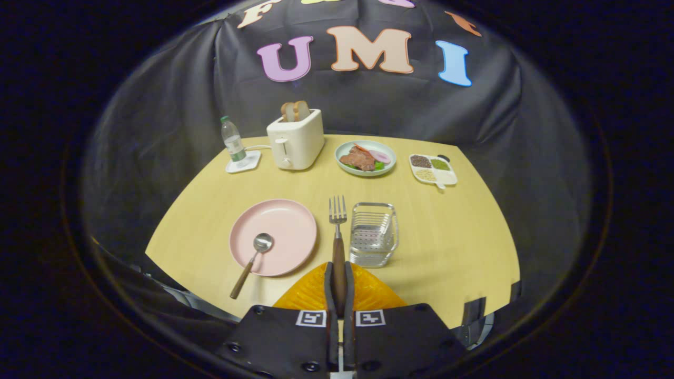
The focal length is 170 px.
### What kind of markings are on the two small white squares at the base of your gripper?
Black blocky, code-like patterns

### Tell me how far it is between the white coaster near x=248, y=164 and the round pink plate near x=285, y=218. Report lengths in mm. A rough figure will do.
They're about 353 mm apart.

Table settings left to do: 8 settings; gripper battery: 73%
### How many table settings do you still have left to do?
You have 8 settings left to do.

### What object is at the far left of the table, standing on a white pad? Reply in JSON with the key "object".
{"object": "bottle"}

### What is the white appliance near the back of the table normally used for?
Toasting bread

